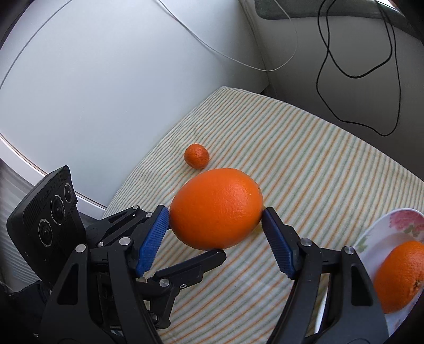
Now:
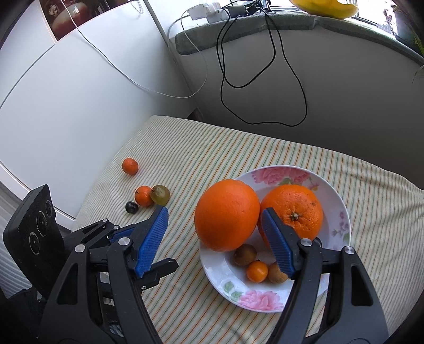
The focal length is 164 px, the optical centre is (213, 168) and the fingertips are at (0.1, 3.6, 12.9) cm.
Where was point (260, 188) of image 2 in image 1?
[390, 234]
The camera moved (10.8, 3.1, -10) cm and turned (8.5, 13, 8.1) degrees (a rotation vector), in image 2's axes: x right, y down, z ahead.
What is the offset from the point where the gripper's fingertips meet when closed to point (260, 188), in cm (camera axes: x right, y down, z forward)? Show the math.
Same point in image 1: (390, 234)
Lens distortion: too large to triangulate
Estimated depth ≈ 20.8 cm
Right of the camera ≈ 6.3 cm
Down from the camera ≈ 2.7 cm
Offset = (right, down, depth) − fingertips = (6.3, 2.7, 20.8) − (0.1, 3.6, 12.9) = (6.2, -0.9, 7.9) cm
Is that point where the fingertips would close? no
